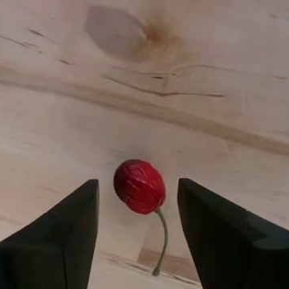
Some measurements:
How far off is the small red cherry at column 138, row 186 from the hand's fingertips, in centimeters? 0.2 centimeters in a straight line.
